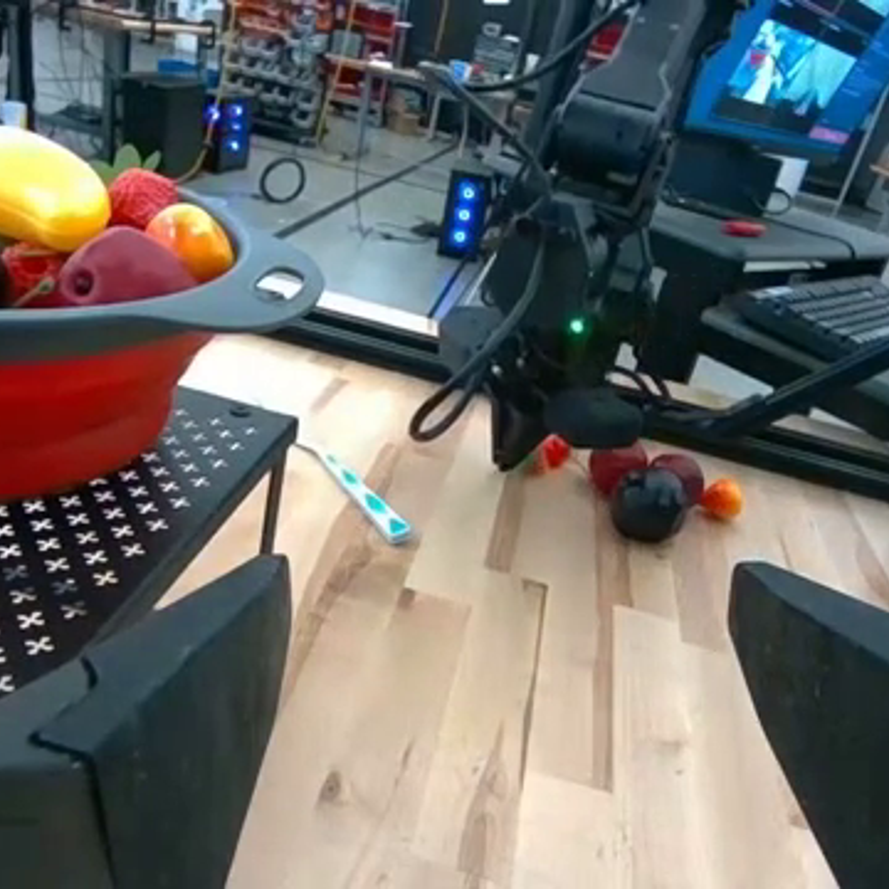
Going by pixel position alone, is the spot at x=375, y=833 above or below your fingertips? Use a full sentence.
In the picture, the spot at x=375, y=833 is below the fingertips.
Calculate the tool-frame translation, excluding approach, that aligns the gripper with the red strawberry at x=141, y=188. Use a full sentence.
It's 4.7 inches to the left and 1.8 inches up in the gripper's frame.
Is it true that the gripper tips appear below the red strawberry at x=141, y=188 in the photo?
Yes.
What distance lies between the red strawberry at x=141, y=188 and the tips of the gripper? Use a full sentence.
The red strawberry at x=141, y=188 is located 9.7 inches from the end effector's fingertips.
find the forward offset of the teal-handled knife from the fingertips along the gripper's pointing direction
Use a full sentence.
Counting only the direction the gripper points, the teal-handled knife is ahead of the jaw tips by 11.7 inches.
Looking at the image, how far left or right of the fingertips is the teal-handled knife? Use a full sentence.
With respect to the gripper tips, the lateral displacement of the teal-handled knife is 1.6 inches to the left.
